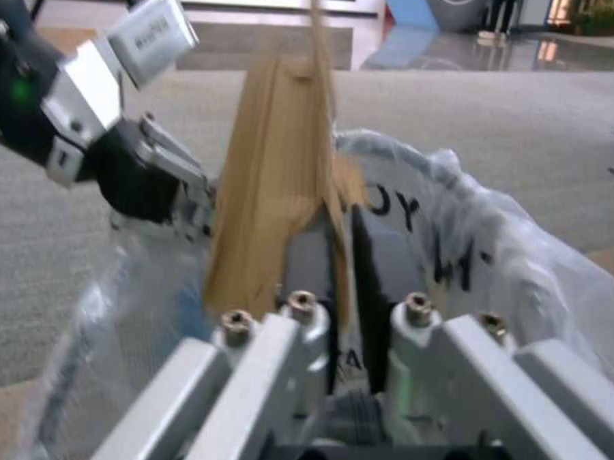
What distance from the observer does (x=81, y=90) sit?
160 millimetres

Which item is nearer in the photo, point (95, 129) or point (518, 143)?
point (95, 129)

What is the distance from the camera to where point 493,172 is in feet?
4.510

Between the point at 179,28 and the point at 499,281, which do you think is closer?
the point at 499,281

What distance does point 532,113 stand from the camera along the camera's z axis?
2.128m

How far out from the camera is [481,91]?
2.469m

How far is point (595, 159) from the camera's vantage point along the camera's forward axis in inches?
60.84

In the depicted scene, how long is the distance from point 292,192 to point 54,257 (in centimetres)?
92.3

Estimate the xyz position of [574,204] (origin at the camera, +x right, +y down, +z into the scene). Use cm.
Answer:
(99.3, -7.0, 118.2)

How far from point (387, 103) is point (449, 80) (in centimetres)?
106.7

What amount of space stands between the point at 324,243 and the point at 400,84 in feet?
8.280

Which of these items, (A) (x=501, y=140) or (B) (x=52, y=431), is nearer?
(B) (x=52, y=431)

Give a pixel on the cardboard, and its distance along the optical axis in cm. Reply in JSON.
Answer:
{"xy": [274, 189], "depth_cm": 13.7}

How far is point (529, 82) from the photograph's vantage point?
2.874m

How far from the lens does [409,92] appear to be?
2.281 meters

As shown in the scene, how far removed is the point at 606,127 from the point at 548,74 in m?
1.688

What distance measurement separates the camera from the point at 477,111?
6.786ft

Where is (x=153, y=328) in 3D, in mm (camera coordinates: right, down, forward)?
(-90, 43, 196)
